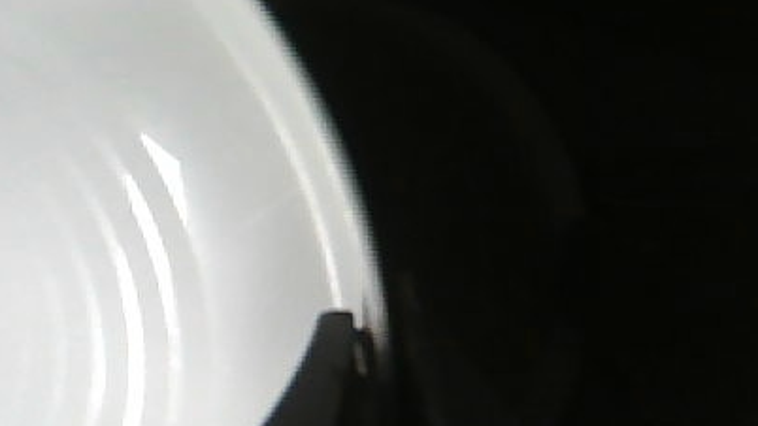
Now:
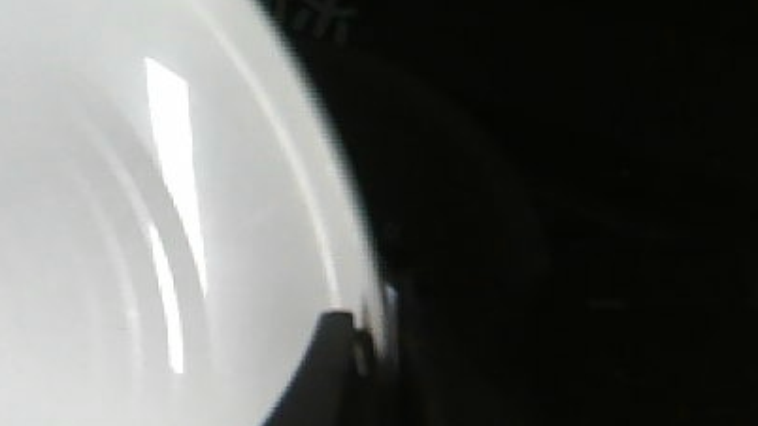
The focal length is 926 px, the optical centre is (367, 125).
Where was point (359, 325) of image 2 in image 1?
on the gripper
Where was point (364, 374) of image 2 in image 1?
on the gripper
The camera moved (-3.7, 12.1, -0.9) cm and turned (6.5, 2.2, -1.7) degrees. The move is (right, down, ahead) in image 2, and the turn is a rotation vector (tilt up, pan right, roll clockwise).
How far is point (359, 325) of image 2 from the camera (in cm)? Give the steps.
Match in image 1: it moves with the camera, so can't triangulate
Estimated depth ≈ 10.6 cm
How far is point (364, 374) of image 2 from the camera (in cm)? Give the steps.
Match in image 1: it moves with the camera, so can't triangulate
Estimated depth ≈ 9.4 cm
